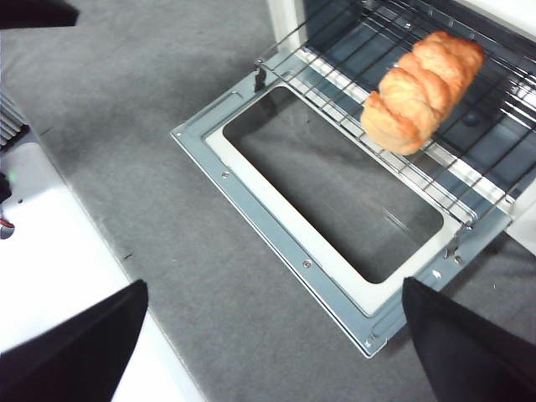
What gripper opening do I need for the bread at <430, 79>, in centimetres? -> 5.4 cm
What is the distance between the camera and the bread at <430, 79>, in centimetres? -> 28.2 cm
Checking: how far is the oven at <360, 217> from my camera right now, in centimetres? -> 37.7 cm
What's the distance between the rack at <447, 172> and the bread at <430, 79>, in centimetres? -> 9.4 cm
